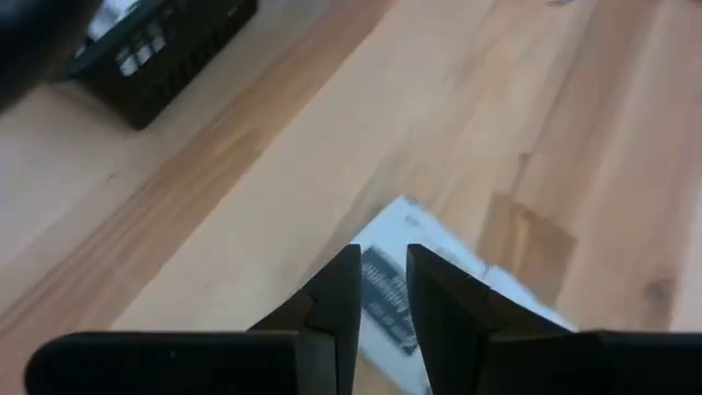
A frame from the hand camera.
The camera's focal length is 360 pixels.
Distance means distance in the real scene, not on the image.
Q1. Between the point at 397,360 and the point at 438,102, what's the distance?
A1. The distance is about 0.12 m.

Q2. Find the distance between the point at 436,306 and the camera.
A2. It's roughly 0.08 m from the lens.

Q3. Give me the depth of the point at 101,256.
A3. I'd estimate 0.13 m.

